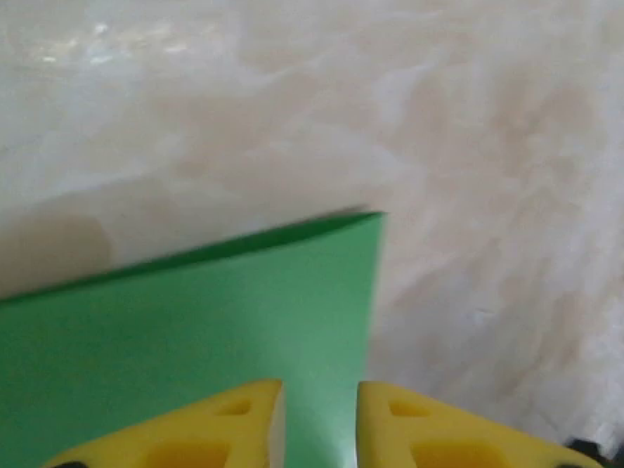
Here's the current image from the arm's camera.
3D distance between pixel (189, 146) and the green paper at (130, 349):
39 millimetres
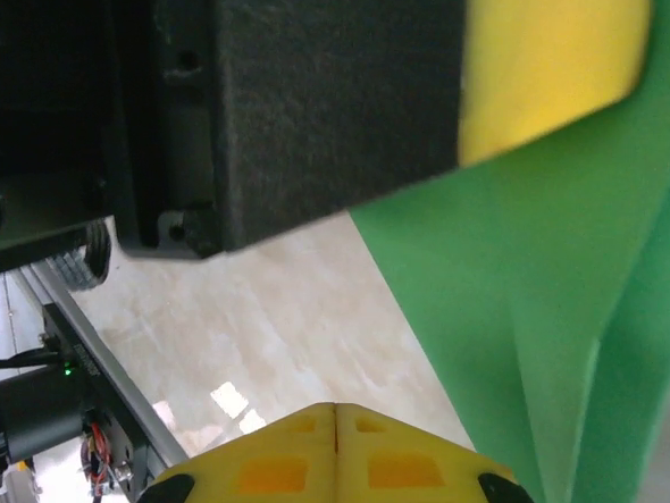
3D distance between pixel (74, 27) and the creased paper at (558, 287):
96 millimetres
